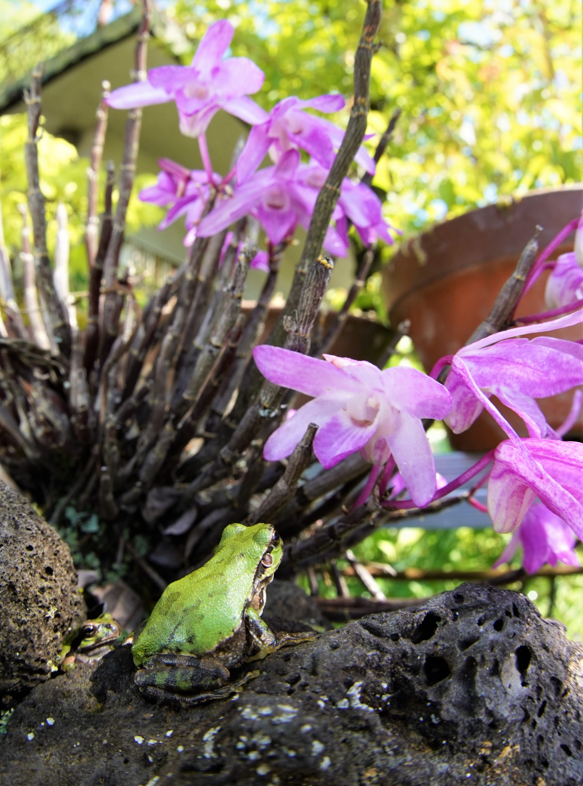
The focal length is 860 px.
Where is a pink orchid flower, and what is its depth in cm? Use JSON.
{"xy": [359, 413], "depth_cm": 20.6}
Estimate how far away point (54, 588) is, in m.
0.21
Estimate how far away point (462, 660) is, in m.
0.19
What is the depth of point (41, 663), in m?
0.21
